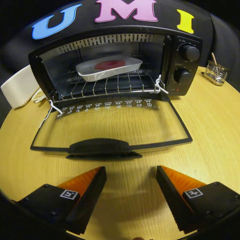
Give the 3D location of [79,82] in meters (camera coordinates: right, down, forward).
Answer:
(-0.117, -0.122, 0.281)

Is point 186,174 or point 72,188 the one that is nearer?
point 72,188

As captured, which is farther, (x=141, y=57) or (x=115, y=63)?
(x=141, y=57)

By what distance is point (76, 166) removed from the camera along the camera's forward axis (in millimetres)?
165

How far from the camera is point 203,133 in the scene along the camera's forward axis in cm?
18.0

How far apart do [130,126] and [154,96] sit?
83 millimetres

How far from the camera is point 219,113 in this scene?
0.21 metres

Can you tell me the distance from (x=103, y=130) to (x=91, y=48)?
0.29m

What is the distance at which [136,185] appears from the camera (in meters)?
0.13

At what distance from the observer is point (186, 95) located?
0.883 ft

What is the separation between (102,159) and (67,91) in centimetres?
21.5

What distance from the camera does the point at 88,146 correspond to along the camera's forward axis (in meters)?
0.14

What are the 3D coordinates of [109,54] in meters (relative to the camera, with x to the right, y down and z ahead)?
(-0.041, -0.239, 0.288)

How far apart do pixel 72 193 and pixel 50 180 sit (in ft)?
0.46

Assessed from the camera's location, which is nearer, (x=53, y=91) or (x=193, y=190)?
(x=193, y=190)

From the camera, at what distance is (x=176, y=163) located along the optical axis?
14.9 cm

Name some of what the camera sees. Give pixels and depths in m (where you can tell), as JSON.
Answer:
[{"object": "wooden table", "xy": [216, 140], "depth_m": 0.161}, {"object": "black toaster oven", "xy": [183, 66], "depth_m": 0.164}, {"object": "wire rack", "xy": [106, 87]}, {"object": "white appliance", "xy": [18, 86]}, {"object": "small wire holder", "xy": [216, 73]}, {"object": "white rectangular dish", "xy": [109, 67]}]

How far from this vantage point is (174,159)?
0.15 meters
